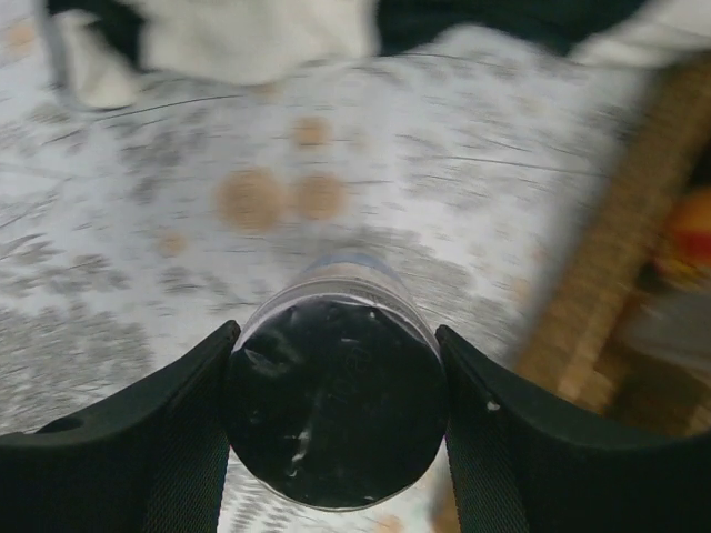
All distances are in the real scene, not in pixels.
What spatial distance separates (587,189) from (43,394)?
0.358 metres

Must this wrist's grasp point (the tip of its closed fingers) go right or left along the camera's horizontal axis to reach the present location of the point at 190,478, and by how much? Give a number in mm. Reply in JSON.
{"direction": "left", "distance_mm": 28}

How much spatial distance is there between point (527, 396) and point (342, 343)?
0.044 m

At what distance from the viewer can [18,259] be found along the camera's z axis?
26.3 centimetres

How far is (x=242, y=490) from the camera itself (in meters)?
0.284

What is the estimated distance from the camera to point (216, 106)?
0.920 feet

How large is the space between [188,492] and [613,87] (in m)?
0.351

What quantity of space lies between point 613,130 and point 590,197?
4.8cm

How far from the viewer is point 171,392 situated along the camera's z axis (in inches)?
3.49

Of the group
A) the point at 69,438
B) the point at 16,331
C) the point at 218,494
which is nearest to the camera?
the point at 69,438

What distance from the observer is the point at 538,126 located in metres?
0.314

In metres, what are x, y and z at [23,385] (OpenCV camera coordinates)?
(-0.188, 0.068, 0.264)

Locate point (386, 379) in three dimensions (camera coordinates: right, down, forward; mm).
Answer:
(7, 27, 115)

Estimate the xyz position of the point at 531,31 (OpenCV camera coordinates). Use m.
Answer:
(0.106, -0.142, 0.289)

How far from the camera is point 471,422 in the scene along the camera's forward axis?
4.07 inches

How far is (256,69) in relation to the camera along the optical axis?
269mm

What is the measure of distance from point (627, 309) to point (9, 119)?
0.355 metres

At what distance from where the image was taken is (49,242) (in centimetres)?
26.6

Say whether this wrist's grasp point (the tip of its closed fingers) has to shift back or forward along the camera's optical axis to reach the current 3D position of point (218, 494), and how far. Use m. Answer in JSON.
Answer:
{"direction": "back", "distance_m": 0.035}

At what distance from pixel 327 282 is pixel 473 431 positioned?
0.052m

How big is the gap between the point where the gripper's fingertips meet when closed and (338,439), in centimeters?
4.1

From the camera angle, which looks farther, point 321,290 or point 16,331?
point 16,331

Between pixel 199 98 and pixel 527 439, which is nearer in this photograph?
pixel 527 439

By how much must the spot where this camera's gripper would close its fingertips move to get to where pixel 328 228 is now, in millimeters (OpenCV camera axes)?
(-12, -44, 143)

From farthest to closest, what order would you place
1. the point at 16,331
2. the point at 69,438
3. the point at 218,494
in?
the point at 16,331
the point at 218,494
the point at 69,438

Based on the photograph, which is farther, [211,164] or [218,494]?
[211,164]

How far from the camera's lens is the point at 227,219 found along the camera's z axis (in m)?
0.282
